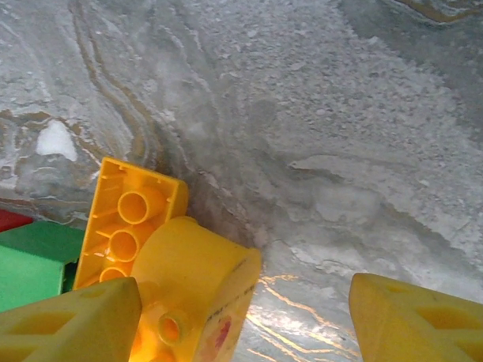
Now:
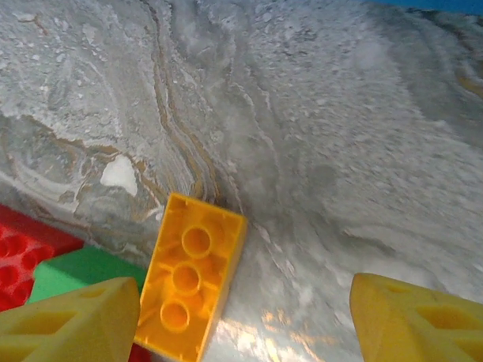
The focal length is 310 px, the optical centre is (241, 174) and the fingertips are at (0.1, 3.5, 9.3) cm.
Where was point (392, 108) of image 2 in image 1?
[324, 30]
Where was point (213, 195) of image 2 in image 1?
[154, 148]
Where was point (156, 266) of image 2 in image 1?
[92, 235]
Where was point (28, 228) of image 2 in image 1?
out of view
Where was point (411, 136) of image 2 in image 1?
[346, 57]
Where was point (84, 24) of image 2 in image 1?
out of view
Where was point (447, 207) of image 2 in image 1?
[389, 126]
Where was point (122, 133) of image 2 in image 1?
[51, 96]
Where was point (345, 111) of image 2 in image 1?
[278, 40]
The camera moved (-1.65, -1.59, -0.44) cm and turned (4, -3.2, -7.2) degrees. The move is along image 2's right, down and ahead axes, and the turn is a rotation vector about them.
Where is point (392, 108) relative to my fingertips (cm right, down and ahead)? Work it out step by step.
Same point in image 1: (324, 30)
Lens distortion: small
Corrected for the turn = (324, 30) rotated by (-4, 3.2, 7.2) degrees = (356, 66)
Shift in y = 66 - 108 = -42 px
Pixels from centre = 66 - 174 = -108 px
Depth = (focal length · move down - pixels from centre · move ahead) / shift = (310 · (-1.59) - (-108) · (-0.44)) / (-42) = (-492.9 - 47.52) / (-42) = -540.42 / (-42) = 12.9 cm
Right of the camera = (x - centre x) · depth / focal length = (392 - 241) · 12.9 / 310 = 6.3 cm
Down from the camera = (y - centre y) · depth / focal length = (108 - 174) · 12.9 / 310 = -2.7 cm
Offset = (right, down, depth) - fingertips = (6.3, -2.7, 12.9) - (0.1, 3.5, 9.3) = (6.2, -6.2, 3.6) cm
Between the fingers? no
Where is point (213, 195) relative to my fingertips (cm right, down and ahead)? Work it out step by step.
Same point in image 1: (154, 148)
Lens distortion: small
Corrected for the turn = (154, 148) rotated by (-4, 3.2, 7.2) degrees = (175, 160)
Shift in x = 175 - 213 = -38 px
Pixels from centre = 175 - 241 = -66 px
Depth = (focal length · move right - pixels from centre · move ahead) / shift = (310 · (-1.65) - (-66) · (-0.44)) / (-38) = (-511.5 - 29.04) / (-38) = -540.54 / (-38) = 14.2 cm
Right of the camera = (x - centre x) · depth / focal length = (213 - 241) · 14.2 / 310 = -1.3 cm
Down from the camera = (y - centre y) · depth / focal length = (195 - 174) · 14.2 / 310 = 1.0 cm
Offset = (right, down, depth) - fingertips = (-1.3, 1.0, 14.2) - (0.1, 3.5, 9.3) = (-1.4, -2.5, 4.9) cm
Between the fingers? no
